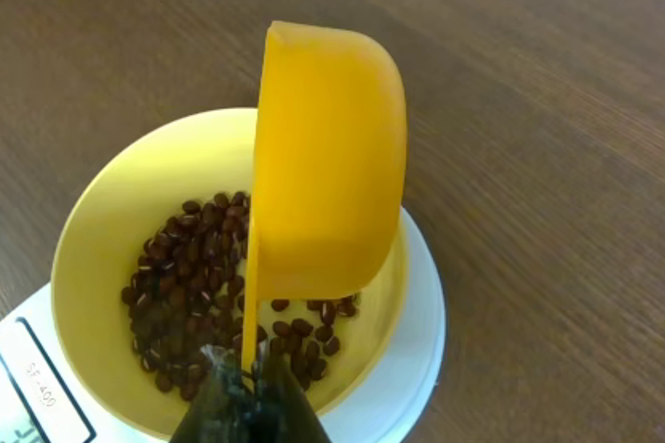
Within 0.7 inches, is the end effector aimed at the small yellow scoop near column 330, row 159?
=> No.
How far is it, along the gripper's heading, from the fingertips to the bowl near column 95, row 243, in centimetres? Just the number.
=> 9.7
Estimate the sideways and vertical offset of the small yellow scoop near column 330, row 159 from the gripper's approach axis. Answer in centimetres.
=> right 1.5; up 3.0
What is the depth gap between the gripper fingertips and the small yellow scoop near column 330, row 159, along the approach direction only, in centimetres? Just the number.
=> 3.3
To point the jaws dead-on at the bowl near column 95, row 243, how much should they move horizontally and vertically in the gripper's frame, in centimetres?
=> left 6.2; down 2.9
